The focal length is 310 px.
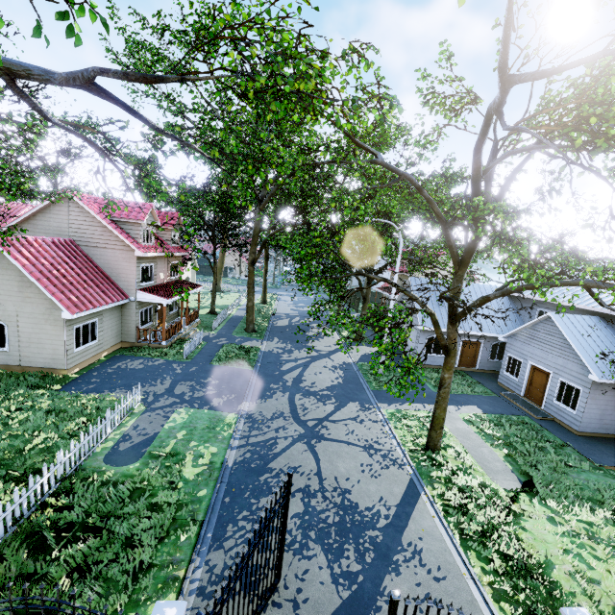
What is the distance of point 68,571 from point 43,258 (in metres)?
14.8

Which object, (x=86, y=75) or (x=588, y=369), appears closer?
(x=86, y=75)

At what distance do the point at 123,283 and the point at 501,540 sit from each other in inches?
869

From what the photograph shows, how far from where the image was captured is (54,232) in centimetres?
1897

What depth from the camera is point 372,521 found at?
920cm

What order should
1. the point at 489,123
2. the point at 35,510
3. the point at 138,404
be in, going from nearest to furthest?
the point at 489,123 → the point at 35,510 → the point at 138,404

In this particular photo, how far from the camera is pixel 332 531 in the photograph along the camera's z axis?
8.70 meters

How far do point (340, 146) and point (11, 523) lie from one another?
2017 cm

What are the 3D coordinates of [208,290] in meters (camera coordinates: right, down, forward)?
(-15.56, -2.63, 48.09)

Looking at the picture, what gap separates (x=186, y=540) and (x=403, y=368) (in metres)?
7.52

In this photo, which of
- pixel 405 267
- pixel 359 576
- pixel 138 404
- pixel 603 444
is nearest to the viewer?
pixel 359 576

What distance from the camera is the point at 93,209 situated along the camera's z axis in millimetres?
18688

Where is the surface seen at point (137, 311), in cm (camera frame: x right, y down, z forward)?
(-1121, 29, 2033)

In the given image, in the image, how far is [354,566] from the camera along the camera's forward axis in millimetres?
7789

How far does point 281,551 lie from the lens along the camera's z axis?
6.99 meters

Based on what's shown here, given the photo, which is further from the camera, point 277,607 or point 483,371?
point 483,371

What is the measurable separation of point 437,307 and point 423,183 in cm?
1159

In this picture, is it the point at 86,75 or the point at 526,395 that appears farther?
the point at 526,395

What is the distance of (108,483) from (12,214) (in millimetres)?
43963

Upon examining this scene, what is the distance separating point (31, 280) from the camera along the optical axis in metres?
14.3

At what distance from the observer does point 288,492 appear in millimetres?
6719

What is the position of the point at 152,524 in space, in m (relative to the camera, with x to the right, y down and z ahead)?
(-4.16, 5.81, 8.24)

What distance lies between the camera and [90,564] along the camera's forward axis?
23.6 ft
